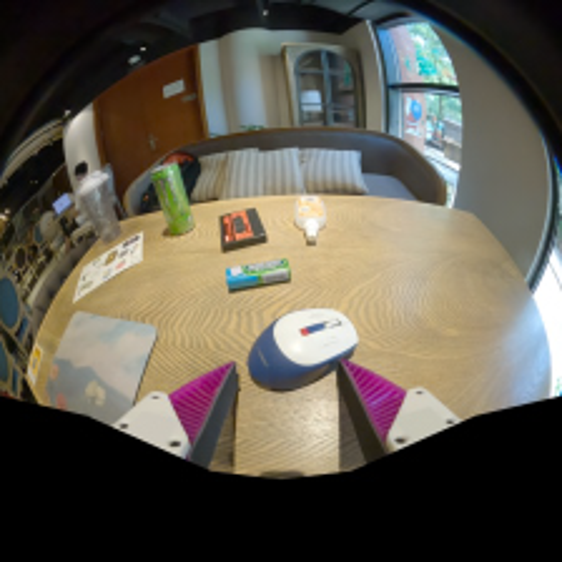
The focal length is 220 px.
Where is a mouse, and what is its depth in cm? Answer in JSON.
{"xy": [299, 347], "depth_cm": 17.7}
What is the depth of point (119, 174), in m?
2.499
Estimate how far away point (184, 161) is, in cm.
128.4
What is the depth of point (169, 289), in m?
0.302
